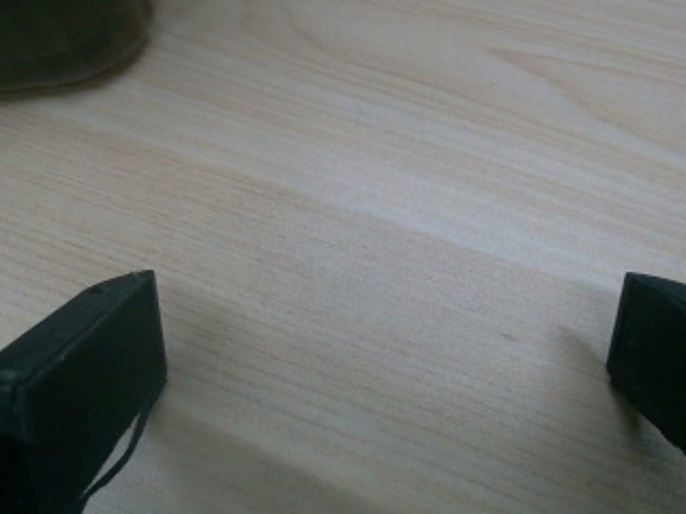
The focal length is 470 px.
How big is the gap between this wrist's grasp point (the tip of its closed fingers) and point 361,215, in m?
0.018

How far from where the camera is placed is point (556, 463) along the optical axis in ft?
0.294

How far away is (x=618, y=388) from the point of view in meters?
0.094

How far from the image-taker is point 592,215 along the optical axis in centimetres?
11.6

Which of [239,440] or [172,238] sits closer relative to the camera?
[239,440]

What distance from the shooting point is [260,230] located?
0.114 m

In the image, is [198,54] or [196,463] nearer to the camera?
[196,463]

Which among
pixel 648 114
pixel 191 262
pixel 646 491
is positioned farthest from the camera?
pixel 648 114

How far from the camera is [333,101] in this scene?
0.133m

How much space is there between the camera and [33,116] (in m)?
0.131

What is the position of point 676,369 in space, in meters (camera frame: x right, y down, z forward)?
(0.052, 0.018, 0.072)

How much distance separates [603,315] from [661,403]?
0.031 meters

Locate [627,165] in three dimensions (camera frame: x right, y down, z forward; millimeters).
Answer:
(75, -24, 122)

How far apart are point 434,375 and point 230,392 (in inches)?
1.67

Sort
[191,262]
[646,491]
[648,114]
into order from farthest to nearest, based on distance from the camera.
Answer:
[648,114] → [191,262] → [646,491]

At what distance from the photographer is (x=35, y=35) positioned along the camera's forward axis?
0.399 feet

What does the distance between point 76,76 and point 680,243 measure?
16.7cm

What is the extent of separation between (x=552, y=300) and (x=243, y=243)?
73 millimetres

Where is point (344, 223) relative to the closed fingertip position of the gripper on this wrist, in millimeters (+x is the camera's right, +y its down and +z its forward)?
(-9, -15, 2)

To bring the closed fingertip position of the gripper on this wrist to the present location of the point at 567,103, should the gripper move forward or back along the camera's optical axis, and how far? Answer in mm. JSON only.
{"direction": "forward", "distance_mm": 20}

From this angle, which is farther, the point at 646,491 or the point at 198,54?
the point at 198,54

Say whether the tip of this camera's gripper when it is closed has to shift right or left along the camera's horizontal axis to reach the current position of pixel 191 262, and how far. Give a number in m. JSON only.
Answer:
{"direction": "left", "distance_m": 0.045}

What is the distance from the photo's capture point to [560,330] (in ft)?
0.334

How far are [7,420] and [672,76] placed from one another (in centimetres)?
17.6

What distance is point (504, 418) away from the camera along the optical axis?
3.68 inches

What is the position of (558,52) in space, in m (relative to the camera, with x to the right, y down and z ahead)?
(0.066, -0.063, 0.143)

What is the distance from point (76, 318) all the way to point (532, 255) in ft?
0.310
